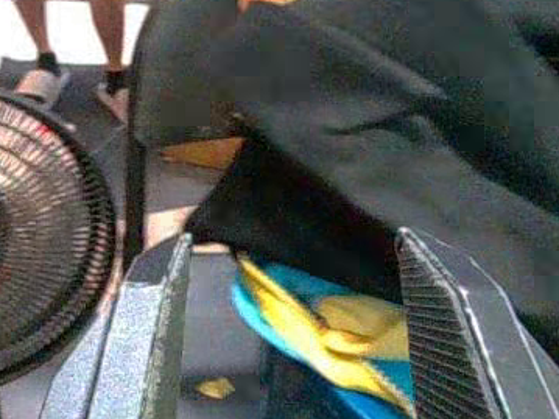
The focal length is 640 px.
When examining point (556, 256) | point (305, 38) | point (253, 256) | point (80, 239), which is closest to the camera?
point (556, 256)

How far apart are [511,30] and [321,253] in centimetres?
10.3

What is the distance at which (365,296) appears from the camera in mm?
251

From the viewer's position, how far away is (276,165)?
0.860ft

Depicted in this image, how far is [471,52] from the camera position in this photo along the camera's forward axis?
221 mm

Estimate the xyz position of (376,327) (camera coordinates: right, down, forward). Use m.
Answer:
(0.036, 0.045, 0.250)

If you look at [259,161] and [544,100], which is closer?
[544,100]

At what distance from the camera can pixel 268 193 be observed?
0.262m

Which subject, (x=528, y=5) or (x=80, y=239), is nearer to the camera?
(x=528, y=5)

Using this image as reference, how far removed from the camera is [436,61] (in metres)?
0.223

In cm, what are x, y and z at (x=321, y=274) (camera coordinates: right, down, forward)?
(1.6, 2.5, 24.9)

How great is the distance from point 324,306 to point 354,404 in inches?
1.54

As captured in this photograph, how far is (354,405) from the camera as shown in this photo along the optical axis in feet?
0.840

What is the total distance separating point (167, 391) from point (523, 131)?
0.173 m

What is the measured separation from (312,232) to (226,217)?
0.046 metres

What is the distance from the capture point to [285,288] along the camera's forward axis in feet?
0.882

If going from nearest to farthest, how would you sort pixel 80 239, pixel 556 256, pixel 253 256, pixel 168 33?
1. pixel 556 256
2. pixel 253 256
3. pixel 168 33
4. pixel 80 239

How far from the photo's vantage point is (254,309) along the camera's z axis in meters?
0.281

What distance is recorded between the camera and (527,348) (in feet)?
0.272

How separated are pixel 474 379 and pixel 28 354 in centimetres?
67.3

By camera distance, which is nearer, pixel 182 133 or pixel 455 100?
pixel 455 100

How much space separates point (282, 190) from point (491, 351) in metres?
0.181

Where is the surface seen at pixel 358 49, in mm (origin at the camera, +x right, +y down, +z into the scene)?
(28, -56, 223)
